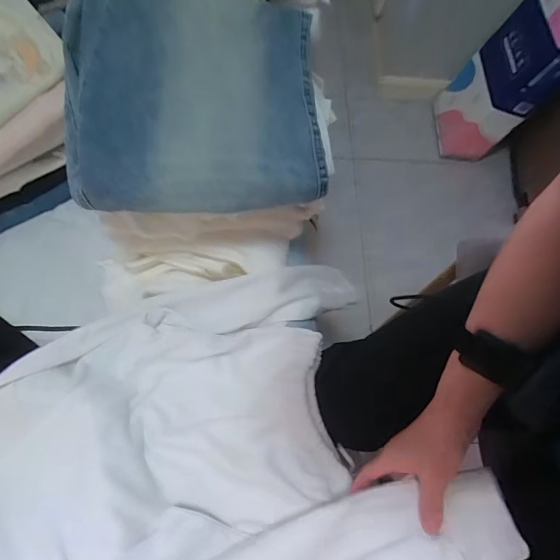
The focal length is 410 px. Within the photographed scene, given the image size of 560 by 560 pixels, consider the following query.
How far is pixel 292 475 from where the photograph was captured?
1.604 feet

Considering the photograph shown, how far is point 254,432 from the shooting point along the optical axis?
0.510 metres

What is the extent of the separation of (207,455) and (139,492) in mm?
92

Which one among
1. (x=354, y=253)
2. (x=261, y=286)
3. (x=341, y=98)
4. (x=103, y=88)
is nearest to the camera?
(x=103, y=88)

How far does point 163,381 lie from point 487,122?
111.5 cm

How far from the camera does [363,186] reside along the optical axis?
1.266m

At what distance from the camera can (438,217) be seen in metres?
1.248

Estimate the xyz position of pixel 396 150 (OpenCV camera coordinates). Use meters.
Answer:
(0.356, -0.404, 1.378)

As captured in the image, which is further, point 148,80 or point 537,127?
point 537,127

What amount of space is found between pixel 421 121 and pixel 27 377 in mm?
1377

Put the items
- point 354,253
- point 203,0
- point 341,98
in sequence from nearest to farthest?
point 203,0 < point 354,253 < point 341,98

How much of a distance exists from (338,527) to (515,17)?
48.25 inches

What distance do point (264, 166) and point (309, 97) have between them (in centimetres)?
10.8

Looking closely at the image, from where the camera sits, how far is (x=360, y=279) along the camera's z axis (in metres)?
1.080

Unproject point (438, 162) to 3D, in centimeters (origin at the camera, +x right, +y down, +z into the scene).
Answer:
(47.6, -35.6, 135.4)

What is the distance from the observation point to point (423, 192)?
4.219 ft

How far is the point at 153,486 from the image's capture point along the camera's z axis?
0.463 meters

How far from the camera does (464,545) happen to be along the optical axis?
385 millimetres

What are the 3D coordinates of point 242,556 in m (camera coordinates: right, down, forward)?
(-0.040, 0.288, 0.404)

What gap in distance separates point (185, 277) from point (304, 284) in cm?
17.1

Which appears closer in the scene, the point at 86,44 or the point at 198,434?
the point at 86,44

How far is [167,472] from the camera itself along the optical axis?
18.93 inches

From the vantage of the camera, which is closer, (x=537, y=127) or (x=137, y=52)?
(x=137, y=52)
